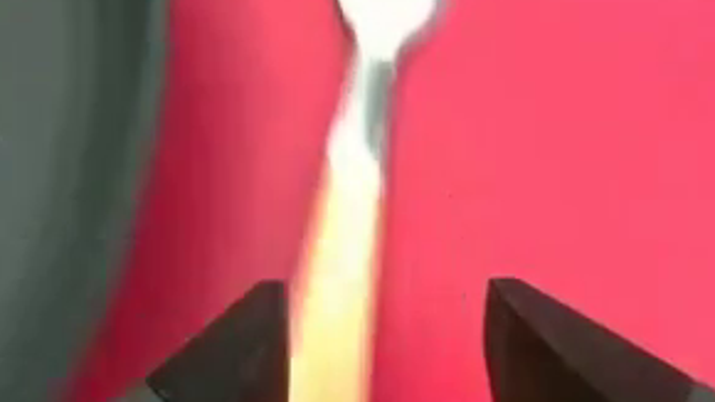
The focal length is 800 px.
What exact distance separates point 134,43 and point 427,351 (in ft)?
0.242

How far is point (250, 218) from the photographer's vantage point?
0.487 feet

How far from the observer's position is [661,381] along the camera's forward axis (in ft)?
0.250

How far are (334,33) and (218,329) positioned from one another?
0.085 meters

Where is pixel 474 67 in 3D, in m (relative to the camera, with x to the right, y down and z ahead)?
(0.022, -0.026, 0.155)

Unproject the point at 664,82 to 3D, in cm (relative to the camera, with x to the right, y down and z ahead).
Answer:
(5.8, -2.3, 15.3)

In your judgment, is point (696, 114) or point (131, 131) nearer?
point (131, 131)

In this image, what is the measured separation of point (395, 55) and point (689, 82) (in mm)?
56

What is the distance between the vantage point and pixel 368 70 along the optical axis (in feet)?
0.488

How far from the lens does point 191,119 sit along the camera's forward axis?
153 millimetres

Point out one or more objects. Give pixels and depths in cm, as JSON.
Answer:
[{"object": "fork", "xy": [353, 196], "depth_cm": 14.0}]

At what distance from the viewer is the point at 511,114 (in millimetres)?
153

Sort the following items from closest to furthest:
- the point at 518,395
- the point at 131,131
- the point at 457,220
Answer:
the point at 518,395 < the point at 131,131 < the point at 457,220

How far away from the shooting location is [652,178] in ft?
0.489

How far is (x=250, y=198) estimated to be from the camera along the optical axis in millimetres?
149

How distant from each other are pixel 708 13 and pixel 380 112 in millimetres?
67

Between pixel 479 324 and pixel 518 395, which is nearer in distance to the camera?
pixel 518 395

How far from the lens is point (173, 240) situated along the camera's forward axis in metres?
0.147
